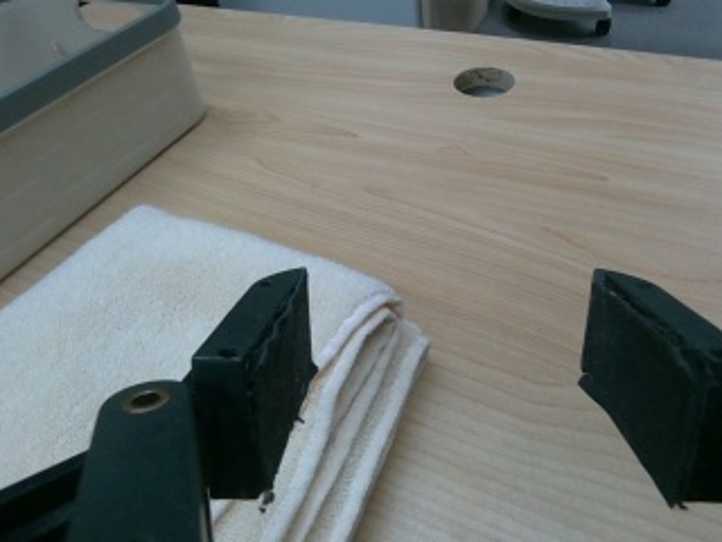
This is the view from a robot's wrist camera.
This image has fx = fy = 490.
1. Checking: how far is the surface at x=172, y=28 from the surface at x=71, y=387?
10.6 inches
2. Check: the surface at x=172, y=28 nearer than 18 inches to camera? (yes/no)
yes
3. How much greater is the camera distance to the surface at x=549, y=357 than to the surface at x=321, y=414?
1.7 inches
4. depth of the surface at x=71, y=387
7.0 inches
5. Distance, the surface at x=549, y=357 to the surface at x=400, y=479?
3.4 inches
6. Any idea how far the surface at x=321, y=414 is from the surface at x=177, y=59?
11.9 inches
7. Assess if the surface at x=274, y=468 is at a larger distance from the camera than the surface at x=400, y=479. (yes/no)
no
